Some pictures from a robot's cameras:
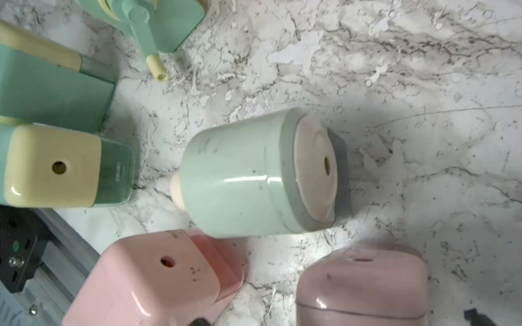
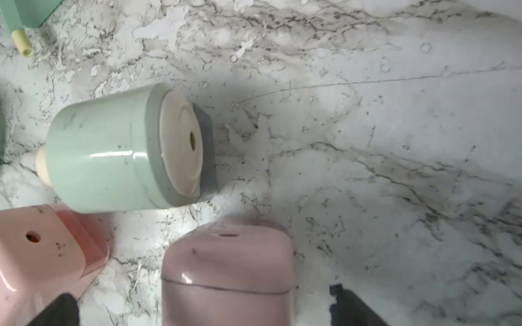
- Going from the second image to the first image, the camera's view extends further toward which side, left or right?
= left
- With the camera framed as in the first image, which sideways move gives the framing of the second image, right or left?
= right
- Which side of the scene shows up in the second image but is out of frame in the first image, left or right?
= right
